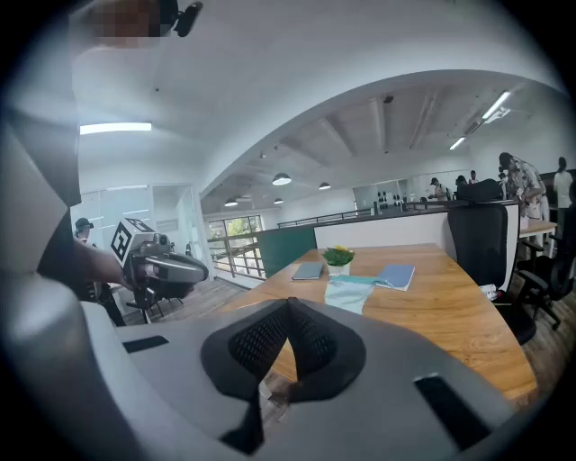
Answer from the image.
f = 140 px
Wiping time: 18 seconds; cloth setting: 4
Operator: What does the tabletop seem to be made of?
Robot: Wood
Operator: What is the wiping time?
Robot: The wiping time is 18 seconds.
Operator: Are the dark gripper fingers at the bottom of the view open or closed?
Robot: Closed, or nearly so, at the tips
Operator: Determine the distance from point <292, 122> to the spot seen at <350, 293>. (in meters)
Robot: Close to 1.69 meters.
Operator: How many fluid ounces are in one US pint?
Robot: 16 fluid ounces
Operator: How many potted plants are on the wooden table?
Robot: One
